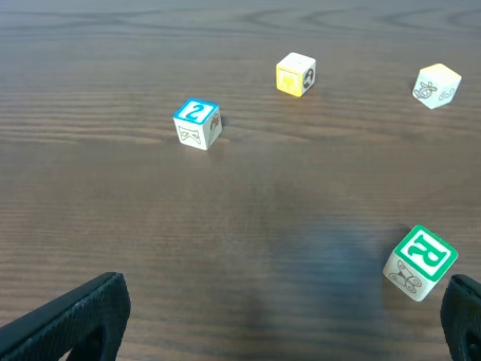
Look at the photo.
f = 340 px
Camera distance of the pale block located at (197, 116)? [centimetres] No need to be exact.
29 cm
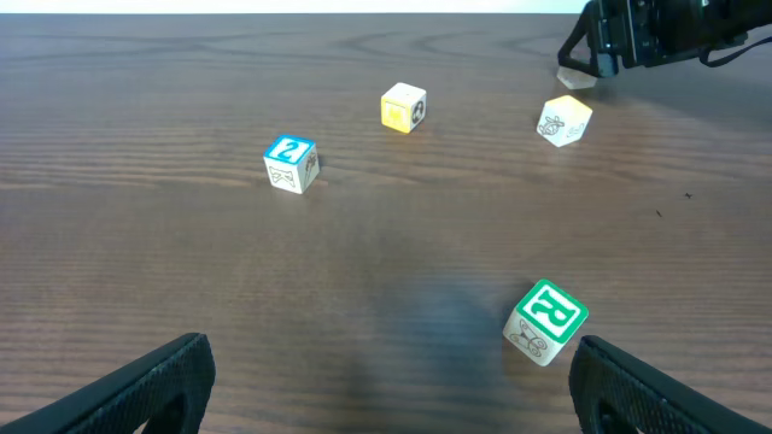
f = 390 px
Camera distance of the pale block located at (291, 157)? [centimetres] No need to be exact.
29 cm
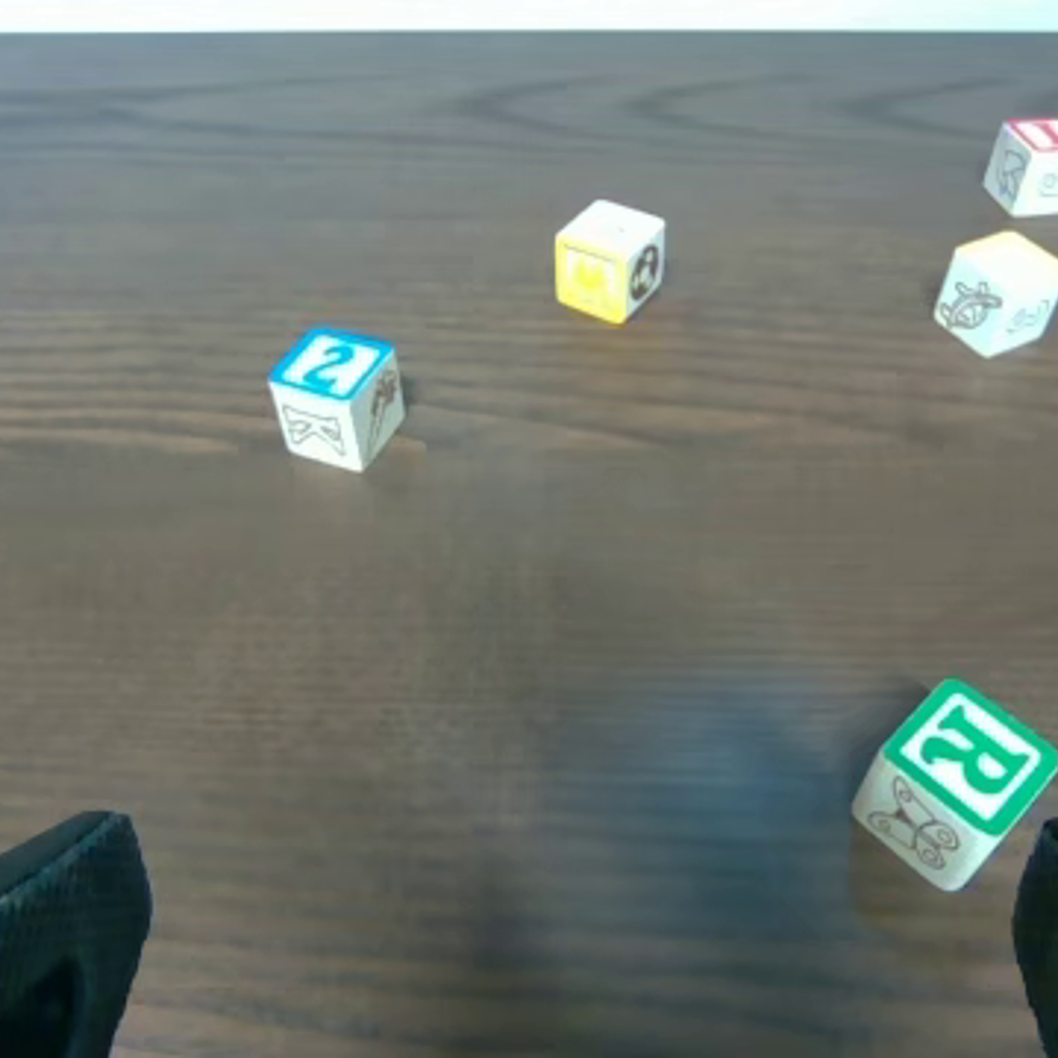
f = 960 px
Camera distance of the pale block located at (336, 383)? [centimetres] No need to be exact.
29 cm
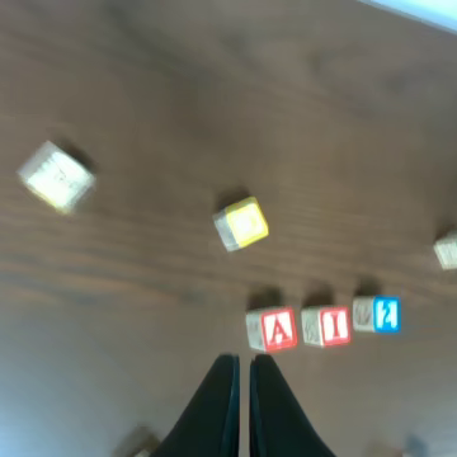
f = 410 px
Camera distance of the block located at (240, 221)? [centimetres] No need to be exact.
34 cm
